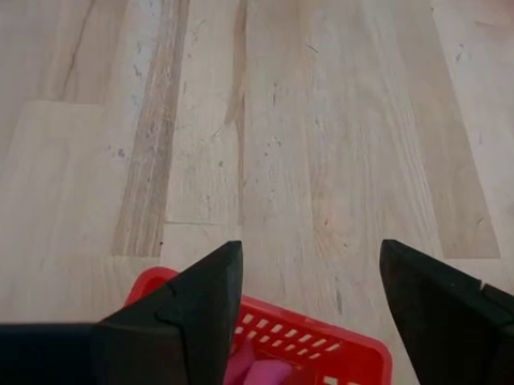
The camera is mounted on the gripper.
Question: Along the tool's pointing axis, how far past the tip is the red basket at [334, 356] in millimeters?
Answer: About 30 mm

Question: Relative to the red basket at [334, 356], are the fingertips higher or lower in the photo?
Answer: Higher

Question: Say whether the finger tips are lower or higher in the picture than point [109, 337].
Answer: Higher

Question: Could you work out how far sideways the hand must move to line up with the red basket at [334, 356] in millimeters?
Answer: Right 16 mm

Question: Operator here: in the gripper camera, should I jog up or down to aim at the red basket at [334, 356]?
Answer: Down

